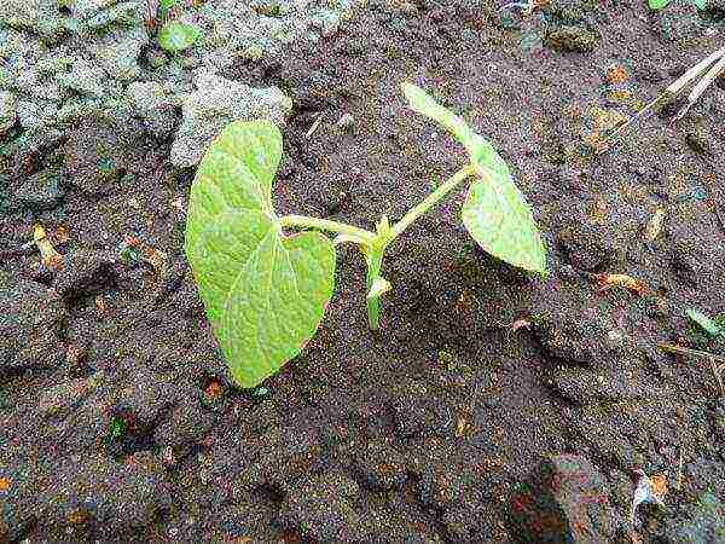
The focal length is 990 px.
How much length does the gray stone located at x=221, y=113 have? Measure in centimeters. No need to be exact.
5 centimetres.
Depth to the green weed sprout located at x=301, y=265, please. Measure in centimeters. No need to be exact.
30 centimetres.
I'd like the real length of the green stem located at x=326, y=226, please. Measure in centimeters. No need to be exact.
3 centimetres.
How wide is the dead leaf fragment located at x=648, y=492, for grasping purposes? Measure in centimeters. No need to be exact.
1 centimetre.
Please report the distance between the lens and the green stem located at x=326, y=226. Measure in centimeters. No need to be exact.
32 centimetres.
